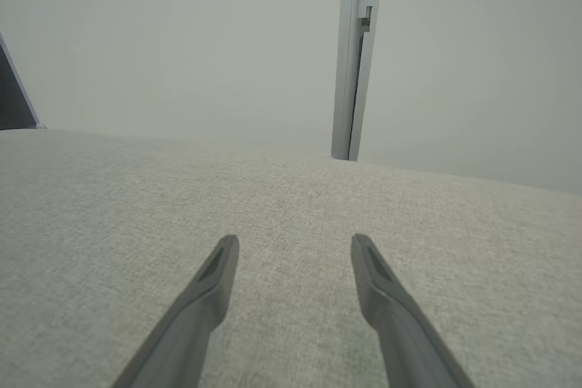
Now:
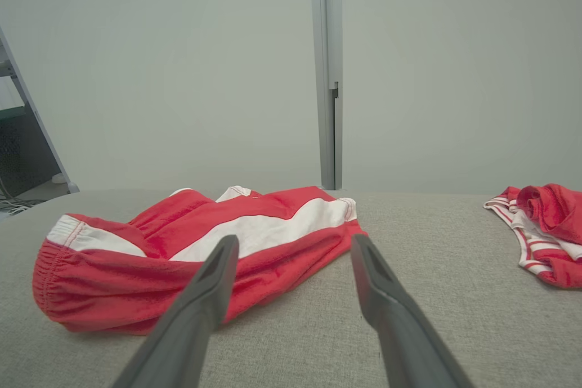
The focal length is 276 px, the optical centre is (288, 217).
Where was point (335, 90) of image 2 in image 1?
[366, 19]
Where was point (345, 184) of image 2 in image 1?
[363, 156]
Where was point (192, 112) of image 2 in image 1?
[174, 40]
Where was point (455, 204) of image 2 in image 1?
[558, 206]
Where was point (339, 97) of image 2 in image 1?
[371, 30]
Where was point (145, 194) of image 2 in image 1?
[74, 138]
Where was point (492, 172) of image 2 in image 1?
[565, 161]
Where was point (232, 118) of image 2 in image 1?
[224, 52]
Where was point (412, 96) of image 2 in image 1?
[475, 37]
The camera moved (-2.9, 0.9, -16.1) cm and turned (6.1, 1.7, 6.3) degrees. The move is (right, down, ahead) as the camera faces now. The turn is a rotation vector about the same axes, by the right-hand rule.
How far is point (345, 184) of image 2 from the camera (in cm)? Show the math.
Match in image 1: (363, 156)
Lens distortion: small
Corrected for the turn = (363, 156) rotated by (-6.1, -1.7, -6.3) degrees = (348, 179)
Shift in y = 179 - 184 = -5 px, too small to triangulate
Depth ≈ 75.7 cm
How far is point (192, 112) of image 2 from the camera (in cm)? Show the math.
Match in image 1: (174, 40)
Lens distortion: small
Corrected for the turn = (174, 40) rotated by (-6.1, -1.7, -6.3) degrees = (155, 90)
Shift in x = 155 - 192 = -37 px
Pixels from centre = 155 - 288 = -133 px
Depth = (focal length · move right - pixels from centre · move ahead) / shift = (276 · (-2.9) - (-133) · (-16.1)) / (-37) = (-800.4 - 2141.3) / (-37) = -2941.7 / (-37) = 79.5 cm
